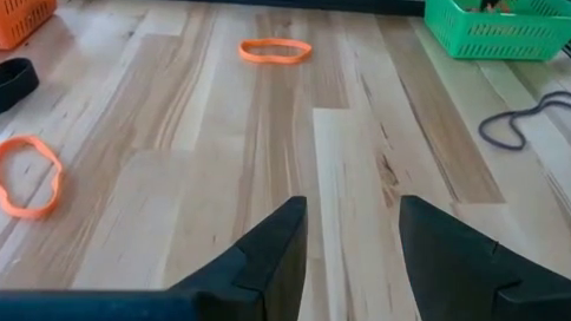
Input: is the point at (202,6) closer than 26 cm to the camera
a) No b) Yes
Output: a
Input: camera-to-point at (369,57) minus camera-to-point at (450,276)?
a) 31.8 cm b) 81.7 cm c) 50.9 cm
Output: a
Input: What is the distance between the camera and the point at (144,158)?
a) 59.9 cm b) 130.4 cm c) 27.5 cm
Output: c
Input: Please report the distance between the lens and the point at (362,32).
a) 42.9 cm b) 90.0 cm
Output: a
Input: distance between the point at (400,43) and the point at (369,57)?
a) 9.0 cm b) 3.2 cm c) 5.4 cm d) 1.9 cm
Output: c
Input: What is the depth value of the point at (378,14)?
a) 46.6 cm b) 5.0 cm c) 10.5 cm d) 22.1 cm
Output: a
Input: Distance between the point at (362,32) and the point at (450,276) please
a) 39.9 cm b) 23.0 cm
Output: a
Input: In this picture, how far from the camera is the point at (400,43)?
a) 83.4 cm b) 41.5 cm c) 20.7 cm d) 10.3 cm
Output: b
